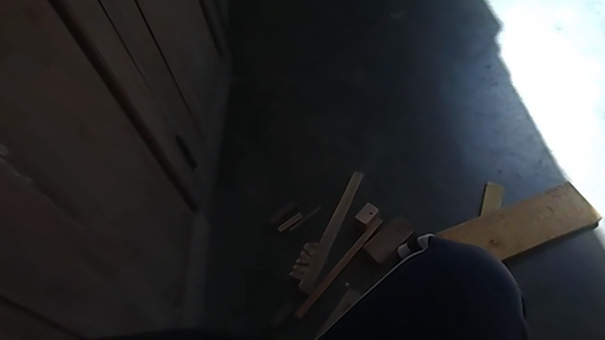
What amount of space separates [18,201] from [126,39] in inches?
15.37

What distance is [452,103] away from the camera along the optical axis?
47.72 inches

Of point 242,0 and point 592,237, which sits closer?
point 592,237

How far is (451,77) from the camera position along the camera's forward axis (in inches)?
49.31

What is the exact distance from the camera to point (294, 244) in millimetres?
1005

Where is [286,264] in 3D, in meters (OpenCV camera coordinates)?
(-0.038, 0.225, 0.976)

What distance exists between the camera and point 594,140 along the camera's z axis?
107.9 centimetres

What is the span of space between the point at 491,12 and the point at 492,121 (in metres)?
0.49

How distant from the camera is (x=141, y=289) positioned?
0.70m

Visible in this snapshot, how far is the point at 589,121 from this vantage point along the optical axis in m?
1.12

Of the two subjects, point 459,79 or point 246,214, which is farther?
point 459,79

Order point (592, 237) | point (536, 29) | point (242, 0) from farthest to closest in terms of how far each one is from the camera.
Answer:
1. point (242, 0)
2. point (536, 29)
3. point (592, 237)

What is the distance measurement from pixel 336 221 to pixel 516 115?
0.62 meters

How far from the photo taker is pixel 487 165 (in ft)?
3.62

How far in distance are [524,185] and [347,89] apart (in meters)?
0.57

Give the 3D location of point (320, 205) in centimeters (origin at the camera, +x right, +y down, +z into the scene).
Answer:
(4.6, 9.2, 105.8)

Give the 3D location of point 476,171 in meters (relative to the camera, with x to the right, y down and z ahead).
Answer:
(0.468, 0.004, 1.099)

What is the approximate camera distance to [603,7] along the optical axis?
1.40 m

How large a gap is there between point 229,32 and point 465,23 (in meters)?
0.86

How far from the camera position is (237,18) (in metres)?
1.60

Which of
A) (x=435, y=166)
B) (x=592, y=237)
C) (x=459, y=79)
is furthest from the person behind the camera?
(x=459, y=79)

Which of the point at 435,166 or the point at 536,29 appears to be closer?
the point at 435,166

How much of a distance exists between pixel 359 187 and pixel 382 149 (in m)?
0.17
